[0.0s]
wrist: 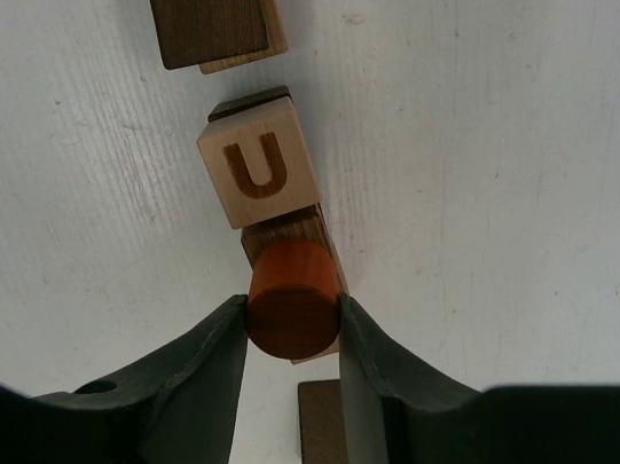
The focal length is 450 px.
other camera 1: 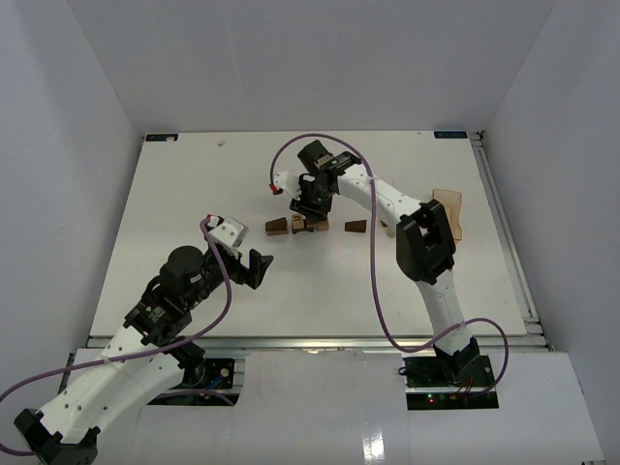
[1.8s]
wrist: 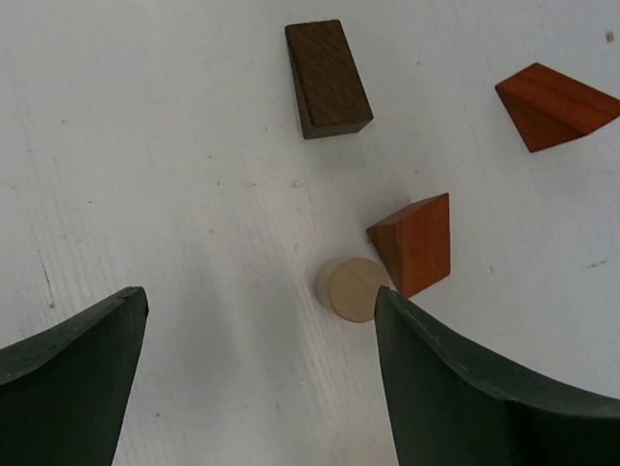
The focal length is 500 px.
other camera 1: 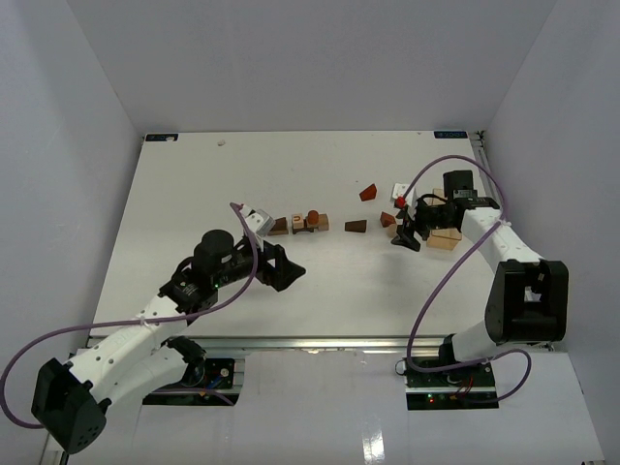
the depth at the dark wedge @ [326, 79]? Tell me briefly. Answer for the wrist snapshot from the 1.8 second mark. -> Looks like 24.1 centimetres.
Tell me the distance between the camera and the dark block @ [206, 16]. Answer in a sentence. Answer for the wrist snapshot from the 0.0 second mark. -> Its depth is about 12.4 centimetres.
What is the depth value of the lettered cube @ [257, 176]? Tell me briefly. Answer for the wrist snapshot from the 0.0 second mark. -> 13.4 centimetres from the camera.
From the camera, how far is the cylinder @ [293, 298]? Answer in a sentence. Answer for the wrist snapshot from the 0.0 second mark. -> I'd say 13.0 centimetres.
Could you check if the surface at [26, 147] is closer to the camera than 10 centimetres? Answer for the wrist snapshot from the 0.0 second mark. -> no
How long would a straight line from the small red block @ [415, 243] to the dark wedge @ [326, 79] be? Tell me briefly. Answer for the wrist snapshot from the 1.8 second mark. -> Straight line: 8.9 centimetres.
